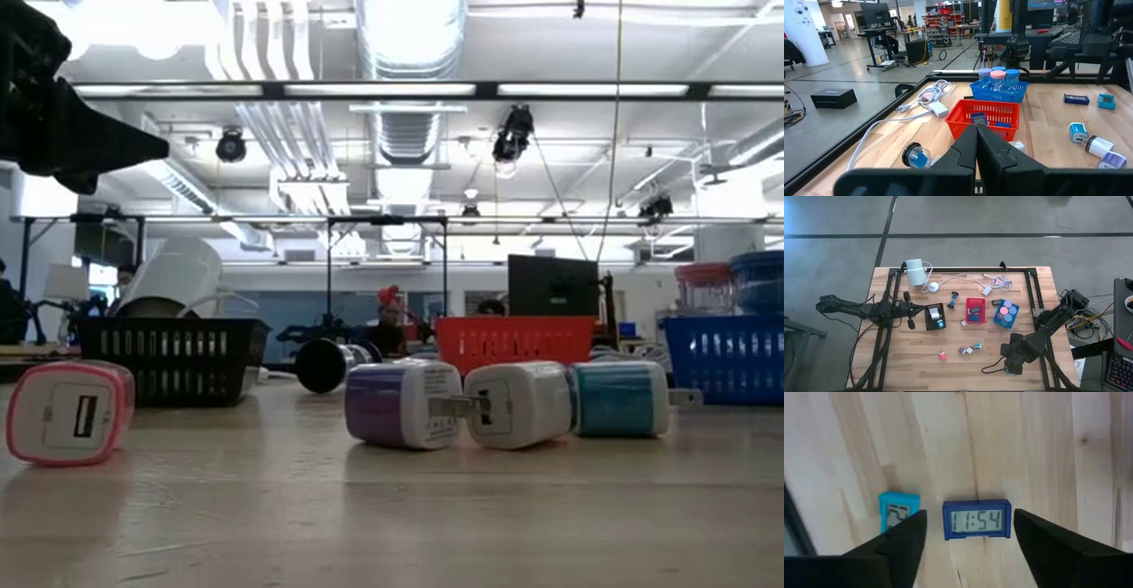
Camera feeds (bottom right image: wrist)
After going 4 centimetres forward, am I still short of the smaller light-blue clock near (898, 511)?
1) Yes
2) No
1
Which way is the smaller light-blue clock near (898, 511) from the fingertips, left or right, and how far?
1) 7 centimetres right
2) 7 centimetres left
2
